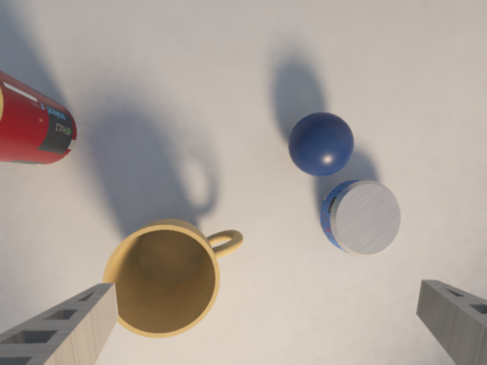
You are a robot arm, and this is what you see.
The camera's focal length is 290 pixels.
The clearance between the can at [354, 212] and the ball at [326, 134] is 0.02 metres.
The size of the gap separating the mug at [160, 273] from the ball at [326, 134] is 0.09 metres.
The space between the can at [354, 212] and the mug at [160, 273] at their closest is 0.10 metres.
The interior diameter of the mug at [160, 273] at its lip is 0.08 metres.
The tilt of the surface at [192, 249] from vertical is 90°.
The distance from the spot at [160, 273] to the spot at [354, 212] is 0.22 metres.
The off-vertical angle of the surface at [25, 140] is 0°.
